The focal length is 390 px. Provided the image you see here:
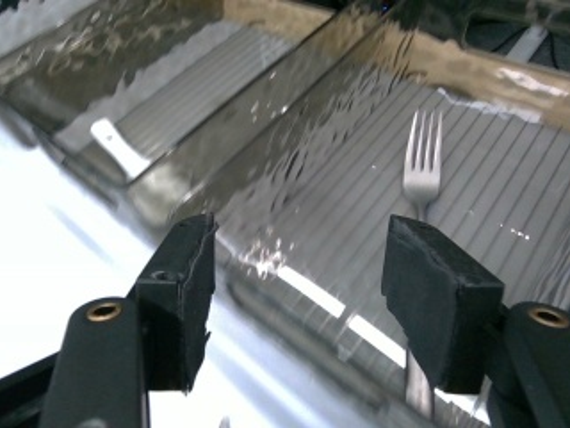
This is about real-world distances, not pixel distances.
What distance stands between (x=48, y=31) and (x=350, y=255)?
28.4 cm

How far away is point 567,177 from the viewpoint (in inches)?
10.24

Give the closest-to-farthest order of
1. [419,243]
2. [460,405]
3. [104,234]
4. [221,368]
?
[419,243] < [460,405] < [221,368] < [104,234]

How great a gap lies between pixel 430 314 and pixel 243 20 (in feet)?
1.313

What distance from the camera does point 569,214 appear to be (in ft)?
0.801

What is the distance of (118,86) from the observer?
0.349m

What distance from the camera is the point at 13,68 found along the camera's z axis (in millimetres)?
280

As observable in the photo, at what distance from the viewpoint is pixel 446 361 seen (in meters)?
0.075

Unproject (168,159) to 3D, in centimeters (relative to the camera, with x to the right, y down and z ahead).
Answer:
(-6.2, -2.9, 20.2)

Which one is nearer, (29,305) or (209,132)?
(209,132)

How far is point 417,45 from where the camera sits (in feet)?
1.034

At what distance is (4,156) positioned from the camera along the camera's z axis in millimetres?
325

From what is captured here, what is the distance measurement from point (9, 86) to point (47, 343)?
19.8 cm

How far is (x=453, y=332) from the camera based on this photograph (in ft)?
0.239

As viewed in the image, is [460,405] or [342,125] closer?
[460,405]

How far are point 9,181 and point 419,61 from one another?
0.354 m

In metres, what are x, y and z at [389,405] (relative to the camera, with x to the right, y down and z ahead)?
(0.039, 0.072, 0.148)

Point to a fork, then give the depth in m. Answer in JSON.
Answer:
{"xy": [421, 175], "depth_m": 0.263}
